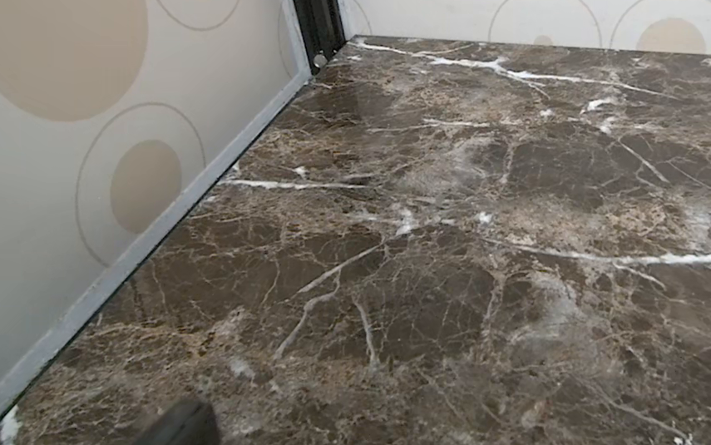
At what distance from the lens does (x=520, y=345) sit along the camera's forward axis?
24.8 cm

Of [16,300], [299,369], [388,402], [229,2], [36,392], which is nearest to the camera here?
[388,402]

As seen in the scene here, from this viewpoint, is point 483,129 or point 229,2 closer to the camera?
point 483,129

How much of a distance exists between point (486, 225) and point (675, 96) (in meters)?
0.175

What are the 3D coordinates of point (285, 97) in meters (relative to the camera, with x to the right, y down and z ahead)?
(-0.060, -0.109, 0.535)

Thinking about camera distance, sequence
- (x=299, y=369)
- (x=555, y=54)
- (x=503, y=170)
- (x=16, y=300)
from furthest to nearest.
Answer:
(x=555, y=54), (x=16, y=300), (x=503, y=170), (x=299, y=369)

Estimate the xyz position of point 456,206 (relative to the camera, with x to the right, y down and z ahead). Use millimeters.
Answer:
(58, -8, 320)

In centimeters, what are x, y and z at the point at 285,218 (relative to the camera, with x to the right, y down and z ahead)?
(-3.6, -0.4, 34.4)

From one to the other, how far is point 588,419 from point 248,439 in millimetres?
133

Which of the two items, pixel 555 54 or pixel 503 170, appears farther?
pixel 555 54

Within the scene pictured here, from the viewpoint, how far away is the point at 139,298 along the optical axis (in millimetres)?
324

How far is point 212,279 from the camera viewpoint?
0.321 m

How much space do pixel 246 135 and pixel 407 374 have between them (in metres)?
0.298

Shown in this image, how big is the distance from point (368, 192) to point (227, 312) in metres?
0.096

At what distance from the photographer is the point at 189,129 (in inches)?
17.64

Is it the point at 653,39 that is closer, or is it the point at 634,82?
the point at 634,82

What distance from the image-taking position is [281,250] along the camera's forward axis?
0.325 meters

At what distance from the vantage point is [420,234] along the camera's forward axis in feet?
1.019

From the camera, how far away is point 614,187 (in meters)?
0.301

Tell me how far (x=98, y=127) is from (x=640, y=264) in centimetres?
32.2

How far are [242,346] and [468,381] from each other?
105 mm

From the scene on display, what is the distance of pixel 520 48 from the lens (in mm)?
435

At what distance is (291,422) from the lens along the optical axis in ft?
0.830
